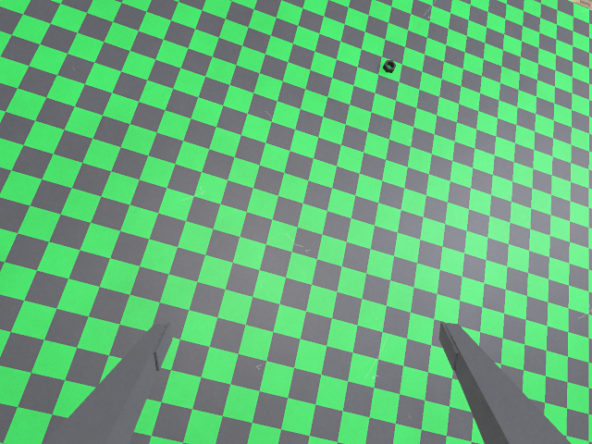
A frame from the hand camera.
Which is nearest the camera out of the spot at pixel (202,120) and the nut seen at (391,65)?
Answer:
the spot at pixel (202,120)
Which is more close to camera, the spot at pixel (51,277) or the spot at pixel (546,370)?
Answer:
the spot at pixel (51,277)
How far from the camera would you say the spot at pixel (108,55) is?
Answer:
approx. 36.7cm
